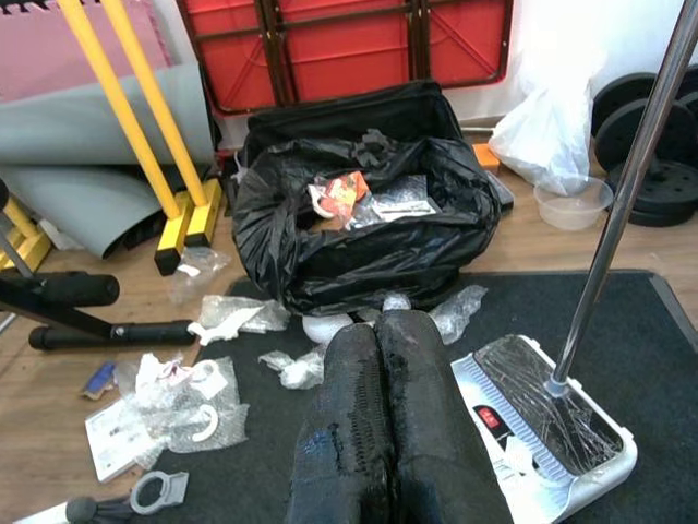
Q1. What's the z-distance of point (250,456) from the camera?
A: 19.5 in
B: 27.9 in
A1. B

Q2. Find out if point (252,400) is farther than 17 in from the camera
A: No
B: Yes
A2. B

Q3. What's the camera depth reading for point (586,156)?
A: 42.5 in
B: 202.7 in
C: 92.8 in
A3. A

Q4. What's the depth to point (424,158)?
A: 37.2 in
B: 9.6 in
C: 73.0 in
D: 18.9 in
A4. A

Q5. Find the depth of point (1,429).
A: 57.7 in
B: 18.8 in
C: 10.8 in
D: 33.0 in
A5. D

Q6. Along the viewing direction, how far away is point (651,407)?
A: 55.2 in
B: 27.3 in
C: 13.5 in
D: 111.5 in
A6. B

